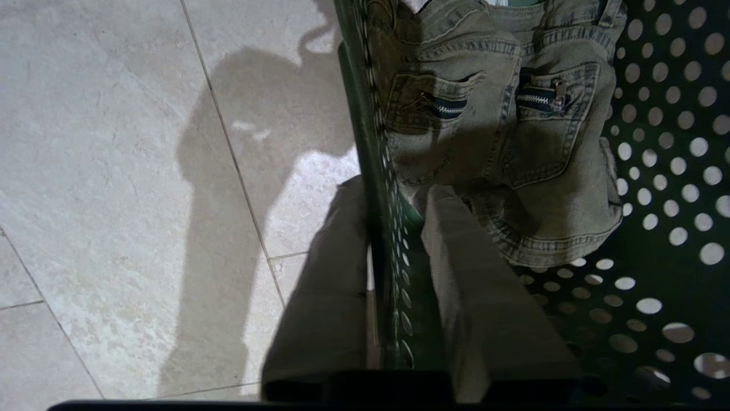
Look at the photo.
Query: the depth at the spot at (x=631, y=356) (inches)? Roughly is fine.
Result: 10 inches.
Query: What is the distance between the camera and the spot at (x=660, y=53) (inches)? Roughly is fine.
Result: 12 inches.
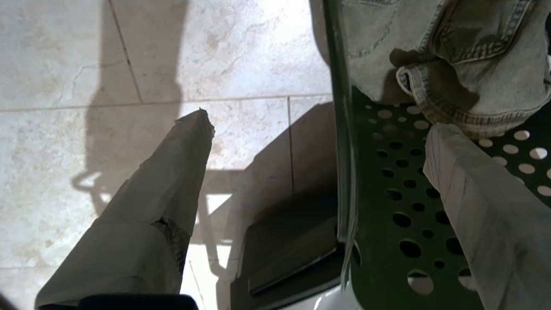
Query: the depth at the spot at (x=132, y=9) (inches)? Roughly is fine.
Result: 17 inches.
Query: What is the distance between the camera and the spot at (x=523, y=137) (inches)? Roughly is fine.
Result: 14 inches.
